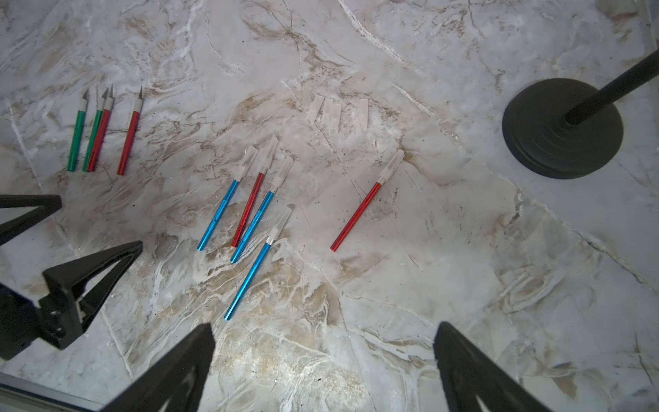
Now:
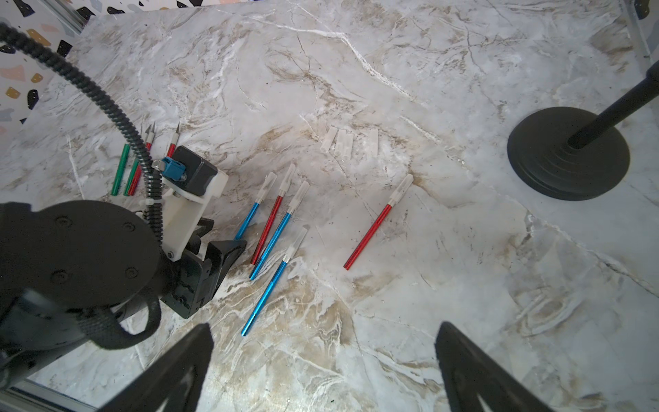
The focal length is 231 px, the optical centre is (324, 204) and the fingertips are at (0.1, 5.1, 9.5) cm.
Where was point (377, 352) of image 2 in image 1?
[363, 331]
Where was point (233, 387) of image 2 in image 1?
[218, 370]
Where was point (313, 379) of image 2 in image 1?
[300, 359]
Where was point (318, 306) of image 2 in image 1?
[304, 288]
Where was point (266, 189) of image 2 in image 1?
[246, 165]
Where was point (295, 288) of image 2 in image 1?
[279, 271]
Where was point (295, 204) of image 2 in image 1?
[278, 182]
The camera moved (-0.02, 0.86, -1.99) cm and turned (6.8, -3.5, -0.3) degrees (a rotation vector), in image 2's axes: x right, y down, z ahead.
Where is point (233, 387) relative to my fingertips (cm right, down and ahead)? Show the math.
In image 1: (218, 370)
Lens distortion: small
Corrected for the turn = (218, 370) rotated by (-6.8, 3.5, 0.3) degrees = (224, 410)
Disparity in y = 410 - 387 = 23 px
Pixels from centre = 410 - 204 = 206 px
Depth = (focal length * move down - pixels from centre * move ahead) / disparity = (231 * 0.86 - 206 * (-1.99)) / 23 = (198.66 - (-409.94)) / 23 = 608.6 / 23 = 26.5 cm
Right of the camera ~ -10.5 cm
Down from the camera ~ 19.5 cm
From the fingertips = (right, down, depth) - fingertips = (-10.5, 19.5, 26.5) - (0.1, 5.1, 9.5) = (-10.6, 14.4, 17.0) cm
If I closed now, would that point be between the fingertips? no
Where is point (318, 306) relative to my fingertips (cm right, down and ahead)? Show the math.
In image 1: (304, 288)
Lens distortion: small, but non-square pixels can throw off triangulation
Depth ~ 28.0 cm
Right of the camera ~ -0.7 cm
Down from the camera ~ 11.5 cm
From the fingertips = (right, down, depth) - fingertips = (-0.7, 11.5, 28.0) - (0.1, 5.1, 9.5) = (-0.8, 6.4, 18.5) cm
If I closed now, would that point be between the fingertips? no
